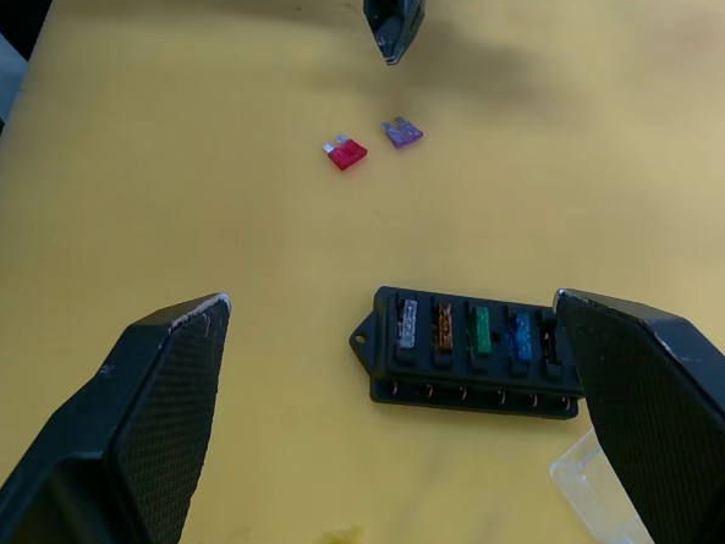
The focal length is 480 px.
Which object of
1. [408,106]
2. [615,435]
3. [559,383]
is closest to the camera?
[615,435]

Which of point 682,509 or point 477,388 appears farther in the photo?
point 477,388

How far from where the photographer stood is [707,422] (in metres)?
0.062

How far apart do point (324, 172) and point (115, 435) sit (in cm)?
21.4

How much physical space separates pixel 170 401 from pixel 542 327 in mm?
175

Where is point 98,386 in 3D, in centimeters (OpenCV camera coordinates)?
(-3.5, 1.5, 6.2)

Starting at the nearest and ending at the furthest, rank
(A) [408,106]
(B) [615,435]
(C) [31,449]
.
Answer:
(C) [31,449] < (B) [615,435] < (A) [408,106]

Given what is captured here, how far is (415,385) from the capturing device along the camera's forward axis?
0.204 meters

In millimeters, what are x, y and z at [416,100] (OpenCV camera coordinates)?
(33, -105, 294)

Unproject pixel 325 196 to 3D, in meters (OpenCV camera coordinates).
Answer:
(-0.020, -0.040, 0.252)

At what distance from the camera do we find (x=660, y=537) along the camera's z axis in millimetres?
72

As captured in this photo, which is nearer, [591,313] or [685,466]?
[685,466]

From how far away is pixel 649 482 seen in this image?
0.244ft

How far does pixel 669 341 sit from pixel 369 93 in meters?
0.250

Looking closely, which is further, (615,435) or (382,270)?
(382,270)

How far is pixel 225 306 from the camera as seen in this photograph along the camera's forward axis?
0.103 m

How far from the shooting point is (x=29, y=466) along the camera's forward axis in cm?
5.5

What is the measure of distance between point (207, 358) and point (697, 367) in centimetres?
7.8

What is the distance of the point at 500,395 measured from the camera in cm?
20.6

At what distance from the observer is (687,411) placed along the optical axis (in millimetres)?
66

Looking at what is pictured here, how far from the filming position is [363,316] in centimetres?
22.9

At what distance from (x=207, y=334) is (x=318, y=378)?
5.04 inches

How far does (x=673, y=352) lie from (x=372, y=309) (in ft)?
0.546
